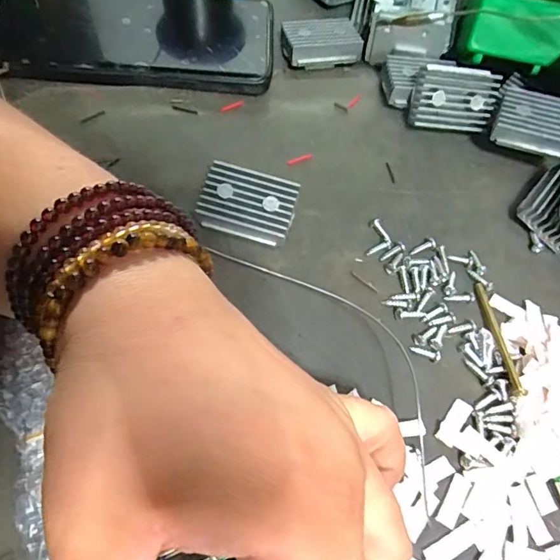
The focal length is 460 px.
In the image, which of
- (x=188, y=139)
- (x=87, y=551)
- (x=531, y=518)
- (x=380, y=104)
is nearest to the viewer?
(x=87, y=551)

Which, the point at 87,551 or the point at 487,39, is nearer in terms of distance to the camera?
the point at 87,551

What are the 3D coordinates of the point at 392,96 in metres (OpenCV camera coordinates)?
(0.066, -0.108, 0.270)

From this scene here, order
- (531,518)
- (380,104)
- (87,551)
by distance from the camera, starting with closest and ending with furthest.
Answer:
(87,551), (531,518), (380,104)

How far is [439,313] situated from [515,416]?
0.054 metres

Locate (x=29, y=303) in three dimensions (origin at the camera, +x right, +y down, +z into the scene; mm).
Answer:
(-68, 6, 123)

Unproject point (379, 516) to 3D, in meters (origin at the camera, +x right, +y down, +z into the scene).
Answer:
(0.029, 0.070, 0.135)

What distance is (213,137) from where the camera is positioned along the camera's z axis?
0.842ft

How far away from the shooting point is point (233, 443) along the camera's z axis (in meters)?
0.099

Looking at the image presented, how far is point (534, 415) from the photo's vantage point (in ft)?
0.647

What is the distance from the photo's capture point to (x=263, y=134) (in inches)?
10.21

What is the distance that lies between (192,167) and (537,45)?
0.681 ft

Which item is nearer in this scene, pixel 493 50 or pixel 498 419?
pixel 498 419

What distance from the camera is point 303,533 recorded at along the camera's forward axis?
9.3 cm

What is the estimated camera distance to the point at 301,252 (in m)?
0.229

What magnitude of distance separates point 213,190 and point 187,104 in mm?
73

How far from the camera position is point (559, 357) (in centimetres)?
21.0

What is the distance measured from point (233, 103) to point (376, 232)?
0.375 ft

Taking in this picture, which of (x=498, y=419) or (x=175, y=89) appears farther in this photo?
(x=175, y=89)

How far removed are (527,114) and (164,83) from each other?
202mm

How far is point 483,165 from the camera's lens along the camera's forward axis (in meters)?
0.266

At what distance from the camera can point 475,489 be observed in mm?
185

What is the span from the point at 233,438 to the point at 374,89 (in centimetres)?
25.1
